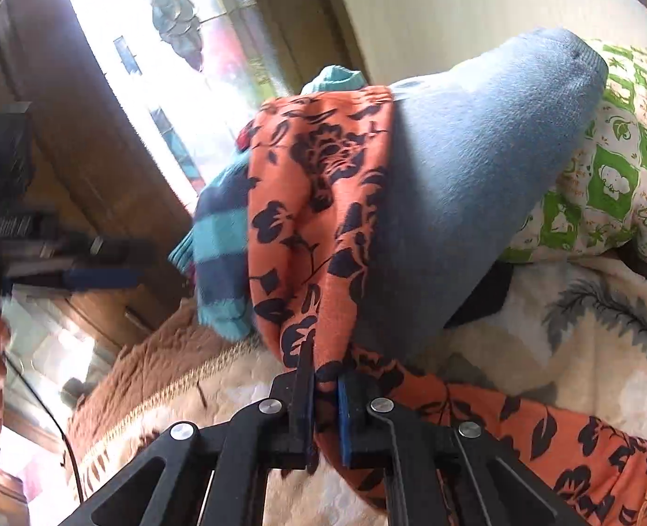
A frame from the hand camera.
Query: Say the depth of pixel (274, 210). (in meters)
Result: 0.15 meters
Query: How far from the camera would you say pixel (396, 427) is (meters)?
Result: 0.06 meters
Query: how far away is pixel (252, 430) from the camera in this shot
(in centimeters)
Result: 6 centimeters
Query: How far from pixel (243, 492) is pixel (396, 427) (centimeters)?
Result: 4 centimeters
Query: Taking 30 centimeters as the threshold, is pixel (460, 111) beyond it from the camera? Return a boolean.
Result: false
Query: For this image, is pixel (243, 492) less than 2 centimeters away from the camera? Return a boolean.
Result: false
